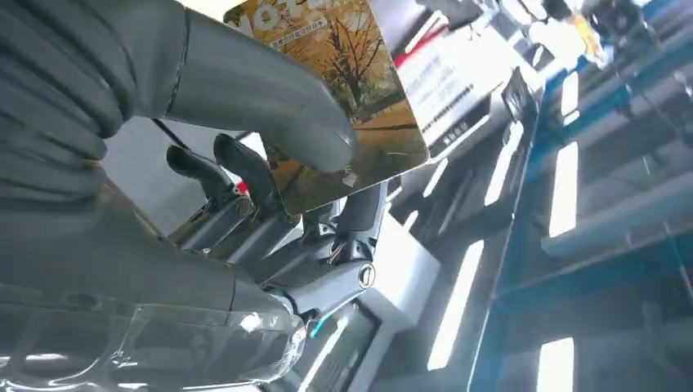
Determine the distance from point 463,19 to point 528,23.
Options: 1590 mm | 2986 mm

1590 mm

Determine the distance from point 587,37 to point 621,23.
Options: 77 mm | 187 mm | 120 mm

187 mm

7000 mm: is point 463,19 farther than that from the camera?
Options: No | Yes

No

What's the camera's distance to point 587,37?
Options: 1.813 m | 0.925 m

1.813 m

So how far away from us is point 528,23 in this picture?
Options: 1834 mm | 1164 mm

1834 mm

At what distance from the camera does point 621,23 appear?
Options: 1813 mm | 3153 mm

1813 mm

